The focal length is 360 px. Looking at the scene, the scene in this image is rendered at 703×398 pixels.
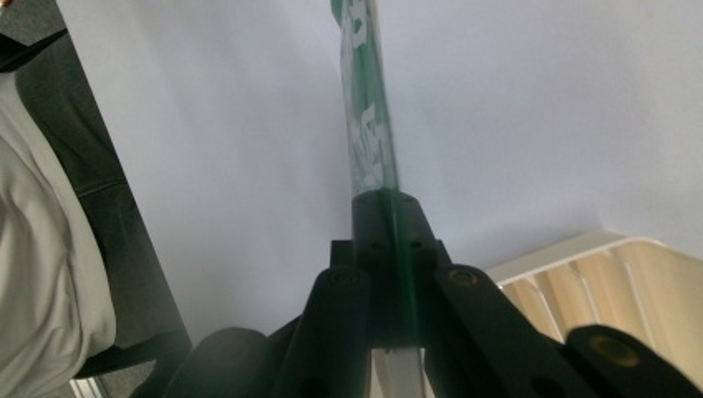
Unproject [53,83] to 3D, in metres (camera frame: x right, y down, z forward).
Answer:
(-0.351, -0.136, 0.423)

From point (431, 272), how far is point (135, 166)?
1.038ft

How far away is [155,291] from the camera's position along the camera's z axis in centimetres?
44.2

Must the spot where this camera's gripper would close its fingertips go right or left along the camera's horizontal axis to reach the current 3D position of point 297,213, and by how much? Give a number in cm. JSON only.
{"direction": "left", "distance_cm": 5.4}

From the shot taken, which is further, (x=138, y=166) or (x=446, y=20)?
(x=138, y=166)

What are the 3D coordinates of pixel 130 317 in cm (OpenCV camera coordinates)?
(-28.3, 15.2, 45.8)

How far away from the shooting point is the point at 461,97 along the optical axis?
0.920 feet

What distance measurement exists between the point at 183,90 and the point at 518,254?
0.308 metres

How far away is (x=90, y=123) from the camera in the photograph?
0.426 metres

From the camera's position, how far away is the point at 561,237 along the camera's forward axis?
288 mm

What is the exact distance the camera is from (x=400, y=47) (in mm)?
280

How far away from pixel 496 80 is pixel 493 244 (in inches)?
5.10

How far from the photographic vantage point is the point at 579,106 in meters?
0.274

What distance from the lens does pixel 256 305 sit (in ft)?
1.043

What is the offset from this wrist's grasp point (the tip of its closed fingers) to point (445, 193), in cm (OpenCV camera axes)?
(6.7, -1.1, 17.9)

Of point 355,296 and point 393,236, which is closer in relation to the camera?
point 355,296

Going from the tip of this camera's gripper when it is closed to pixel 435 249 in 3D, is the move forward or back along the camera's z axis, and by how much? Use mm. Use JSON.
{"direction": "back", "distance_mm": 31}

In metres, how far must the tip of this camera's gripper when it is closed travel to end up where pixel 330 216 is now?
0.191

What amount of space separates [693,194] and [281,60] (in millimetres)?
337

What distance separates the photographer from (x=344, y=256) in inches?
3.68

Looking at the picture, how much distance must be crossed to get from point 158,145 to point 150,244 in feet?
0.579

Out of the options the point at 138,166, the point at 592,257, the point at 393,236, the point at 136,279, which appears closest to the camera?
the point at 393,236

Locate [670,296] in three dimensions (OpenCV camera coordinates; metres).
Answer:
(0.216, 0.066, 0.241)

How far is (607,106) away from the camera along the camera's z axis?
27.2 centimetres

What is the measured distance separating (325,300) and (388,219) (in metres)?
0.035

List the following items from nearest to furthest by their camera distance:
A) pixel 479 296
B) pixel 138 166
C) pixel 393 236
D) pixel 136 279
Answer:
pixel 479 296 → pixel 393 236 → pixel 138 166 → pixel 136 279
